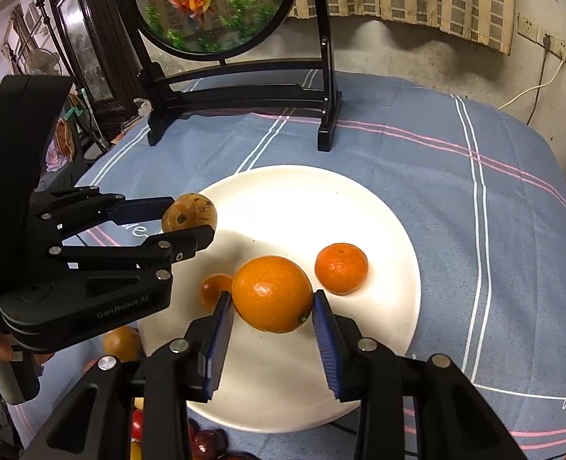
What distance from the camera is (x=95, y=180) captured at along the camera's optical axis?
0.386m

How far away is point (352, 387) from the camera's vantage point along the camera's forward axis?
0.061 metres

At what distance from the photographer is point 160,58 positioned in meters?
1.011

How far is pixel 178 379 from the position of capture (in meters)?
0.060

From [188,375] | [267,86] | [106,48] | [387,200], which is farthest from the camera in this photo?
[106,48]

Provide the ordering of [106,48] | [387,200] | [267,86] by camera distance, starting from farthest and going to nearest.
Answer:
[106,48] > [267,86] > [387,200]

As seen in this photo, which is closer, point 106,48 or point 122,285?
point 122,285

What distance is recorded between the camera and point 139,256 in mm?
108

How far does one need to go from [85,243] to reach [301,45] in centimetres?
97.5

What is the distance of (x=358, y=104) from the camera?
383 mm

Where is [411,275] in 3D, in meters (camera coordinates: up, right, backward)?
(-0.037, 0.105, -0.185)

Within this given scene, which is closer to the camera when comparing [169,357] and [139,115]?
[169,357]

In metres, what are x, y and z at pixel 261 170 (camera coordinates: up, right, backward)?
(0.066, -0.024, -0.276)

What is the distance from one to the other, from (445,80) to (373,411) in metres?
1.050

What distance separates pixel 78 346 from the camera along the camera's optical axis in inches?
8.29

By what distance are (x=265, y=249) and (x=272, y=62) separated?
27.6 centimetres

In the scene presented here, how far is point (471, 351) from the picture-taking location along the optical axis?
15.5 centimetres

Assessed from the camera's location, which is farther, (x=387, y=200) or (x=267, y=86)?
(x=267, y=86)

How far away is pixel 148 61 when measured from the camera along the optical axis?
1.167 ft

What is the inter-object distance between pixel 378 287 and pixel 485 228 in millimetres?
148

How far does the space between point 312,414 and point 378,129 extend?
1.166ft

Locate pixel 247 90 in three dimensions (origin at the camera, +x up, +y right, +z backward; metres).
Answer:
(0.233, -0.058, -0.376)

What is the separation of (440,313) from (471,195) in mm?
152
